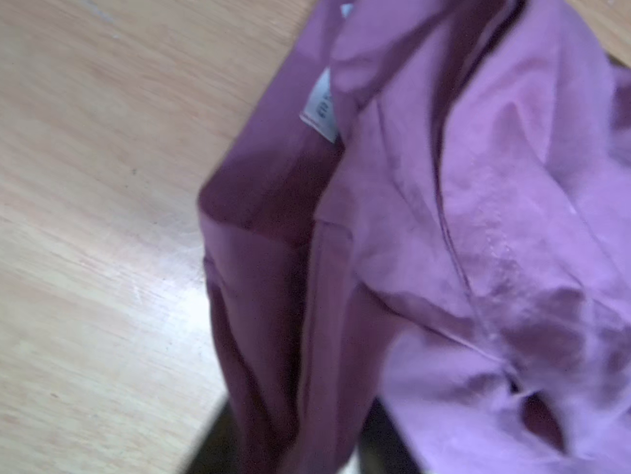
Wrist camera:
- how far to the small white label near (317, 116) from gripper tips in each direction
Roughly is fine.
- 1 centimetre to the right, then 6 centimetres up, then 7 centimetres forward
